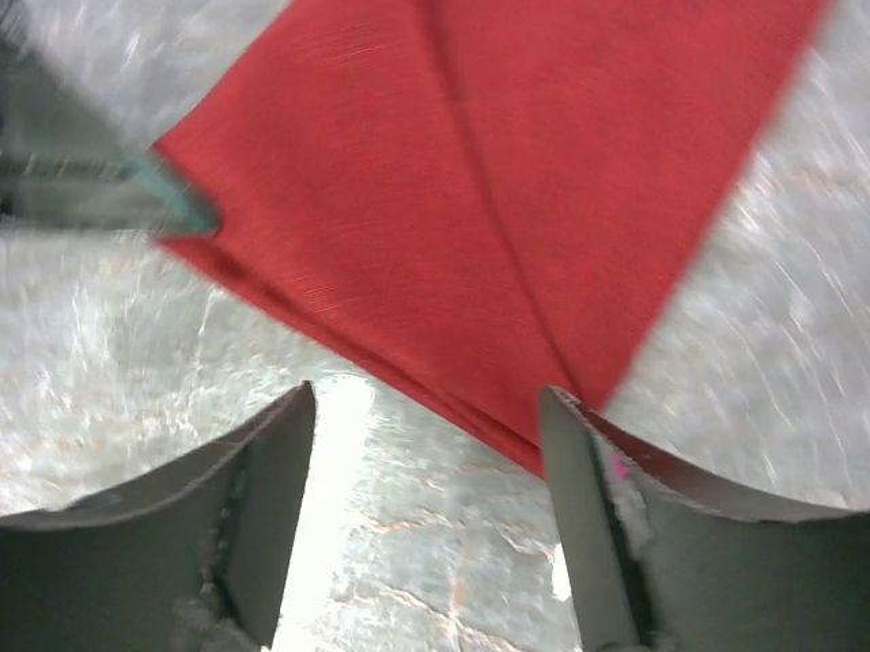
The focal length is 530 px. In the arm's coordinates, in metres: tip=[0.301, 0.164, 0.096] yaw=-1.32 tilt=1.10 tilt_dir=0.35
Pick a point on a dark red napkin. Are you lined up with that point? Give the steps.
Dark red napkin: pixel (466, 190)
Where the gripper would land if lowered straight down: (464, 416)
Offset right in the image ≈ 0.004 m
Offset up in the image ≈ 0.099 m
Image right, in the arm's axes = (cos(yaw), sin(yaw)) = (cos(-1.32), sin(-1.32)) = (0.248, -0.969)
Image up, in the arm's axes = (-sin(yaw), cos(yaw)) = (0.969, 0.248)
Move = offset right × image right + offset up × image up = 0.004 × (0.248, -0.969) + 0.099 × (0.969, 0.248) = (0.097, 0.021) m
Goal = tip + move = (0.301, 0.164) + (0.097, 0.021) = (0.398, 0.185) m
Distance to move = √(0.097² + 0.021²) = 0.099 m
Lined up (within 0.02 m)? 0.099 ≥ 0.02, so no
